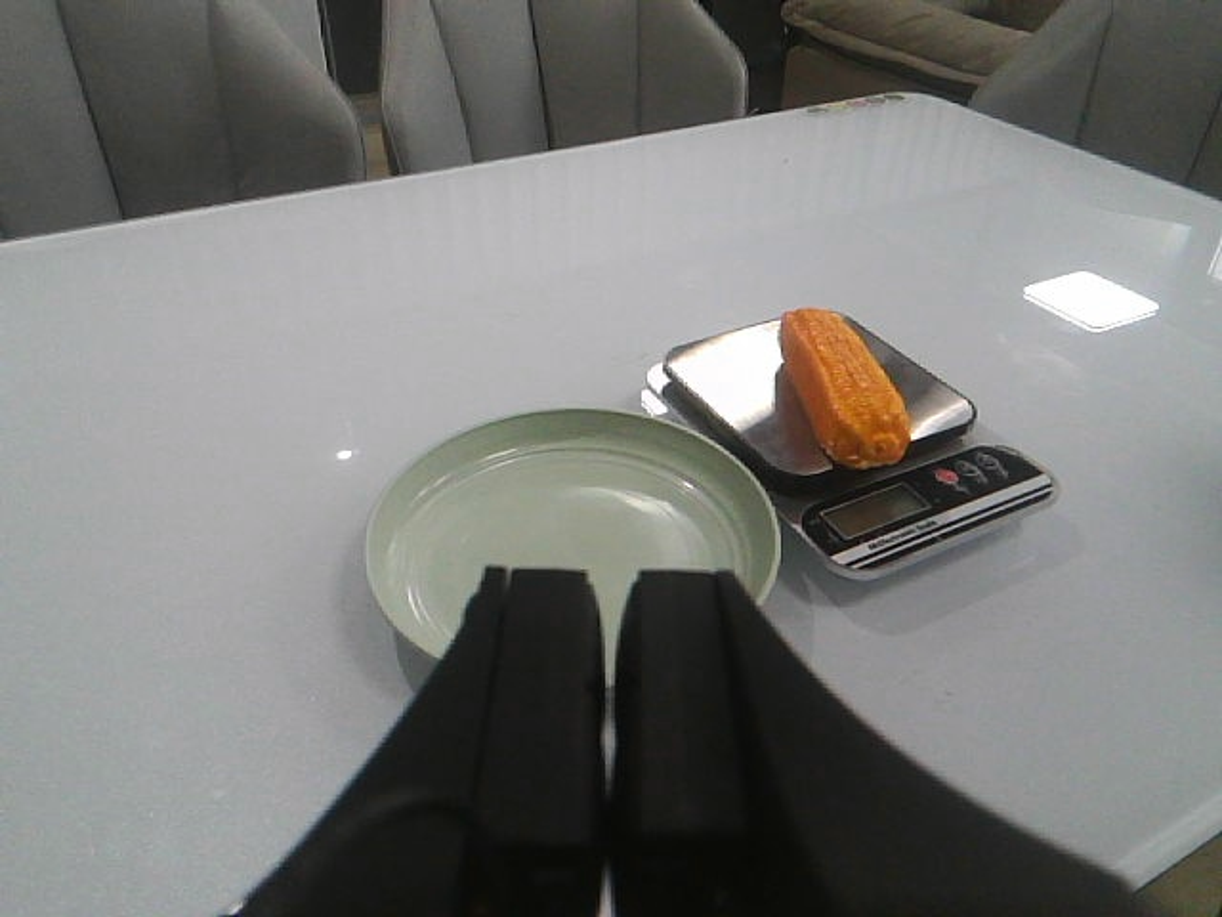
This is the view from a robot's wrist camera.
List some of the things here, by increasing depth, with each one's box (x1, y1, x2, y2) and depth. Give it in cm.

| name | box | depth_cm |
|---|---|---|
| digital kitchen scale | [642, 317, 1058, 579] | 48.5 |
| light green plate | [367, 409, 779, 678] | 50.8 |
| gray chair | [0, 0, 365, 237] | 106.6 |
| gray chair | [970, 0, 1222, 197] | 110.1 |
| gray chair | [382, 0, 747, 172] | 120.6 |

